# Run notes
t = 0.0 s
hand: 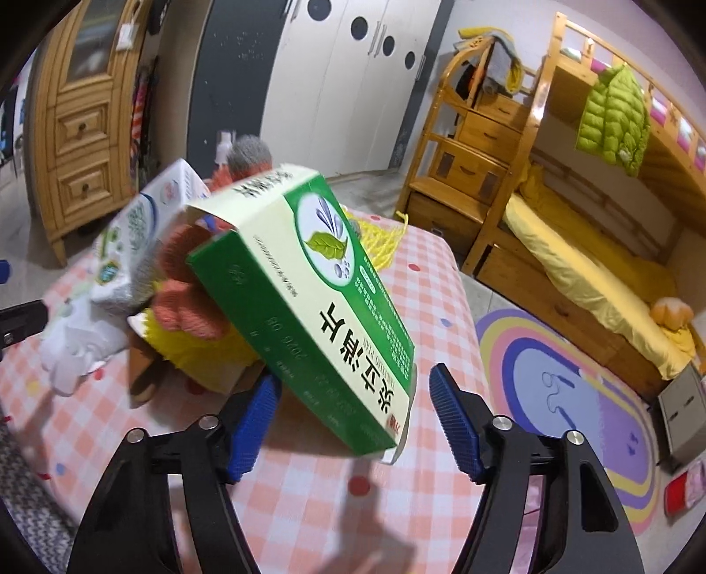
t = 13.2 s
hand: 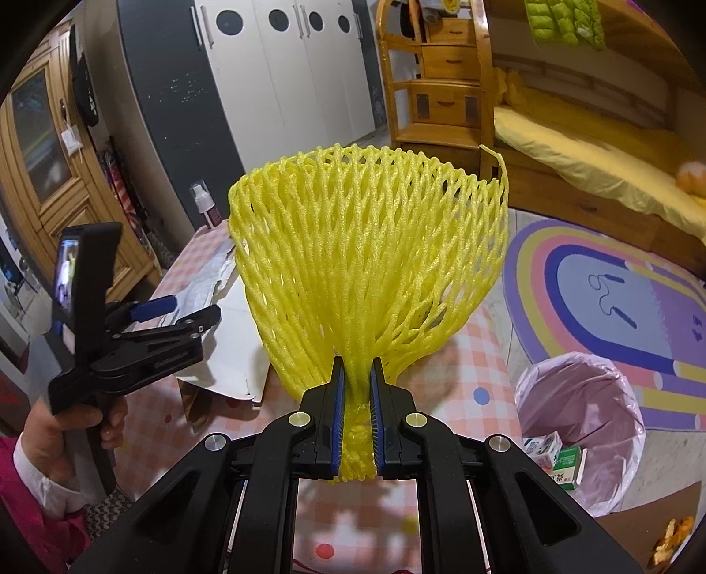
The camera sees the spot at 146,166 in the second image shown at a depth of 0.814 metres.
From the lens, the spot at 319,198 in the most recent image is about 0.112 metres away.
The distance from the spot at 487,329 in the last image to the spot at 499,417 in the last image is 0.090 metres.
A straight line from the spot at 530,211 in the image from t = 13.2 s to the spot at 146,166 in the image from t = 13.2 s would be 1.767 metres long.
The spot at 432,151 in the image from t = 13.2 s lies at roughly 1.179 metres from the camera.
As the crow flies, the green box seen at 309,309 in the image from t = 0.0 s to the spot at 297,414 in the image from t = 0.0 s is 0.090 metres.
